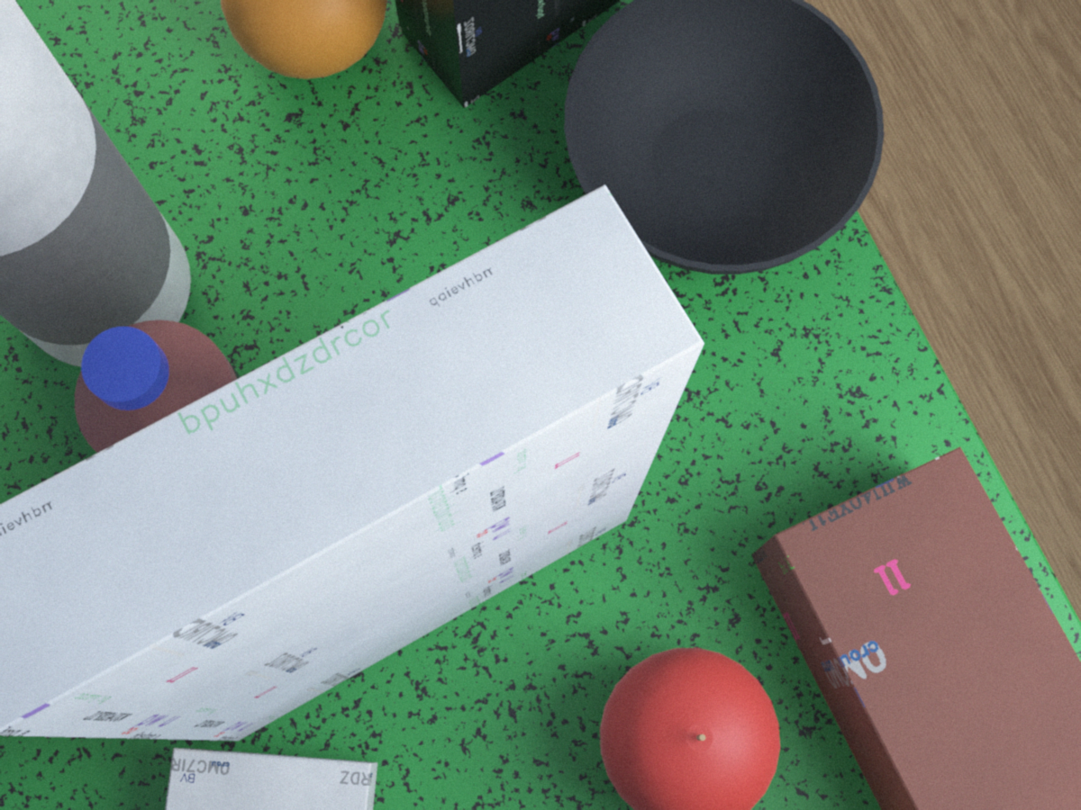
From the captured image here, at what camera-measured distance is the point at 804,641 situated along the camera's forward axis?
0.622m

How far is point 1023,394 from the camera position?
1426 mm

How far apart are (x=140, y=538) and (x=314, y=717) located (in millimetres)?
301

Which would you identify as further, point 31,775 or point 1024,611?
point 31,775

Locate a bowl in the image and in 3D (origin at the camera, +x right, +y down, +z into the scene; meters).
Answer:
(725, 129), at (0.097, -0.144, 0.703)

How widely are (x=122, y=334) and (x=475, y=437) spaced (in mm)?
216

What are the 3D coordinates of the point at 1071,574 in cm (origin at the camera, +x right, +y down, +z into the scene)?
(54.4, 17.4, 137.9)

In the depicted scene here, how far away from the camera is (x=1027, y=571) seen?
23.11 inches

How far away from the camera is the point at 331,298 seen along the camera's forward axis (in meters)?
0.682

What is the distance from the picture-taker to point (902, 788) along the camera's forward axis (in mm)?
569

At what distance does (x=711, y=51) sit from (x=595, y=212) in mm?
355

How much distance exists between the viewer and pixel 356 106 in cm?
70.8

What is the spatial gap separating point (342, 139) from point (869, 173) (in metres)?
0.269

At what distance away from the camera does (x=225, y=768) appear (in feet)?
1.960

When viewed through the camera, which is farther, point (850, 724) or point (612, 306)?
point (850, 724)

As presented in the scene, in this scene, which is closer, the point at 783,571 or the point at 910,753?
the point at 910,753

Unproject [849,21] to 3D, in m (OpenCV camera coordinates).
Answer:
(0.352, -0.437, 1.532)

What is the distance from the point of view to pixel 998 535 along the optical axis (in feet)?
1.938
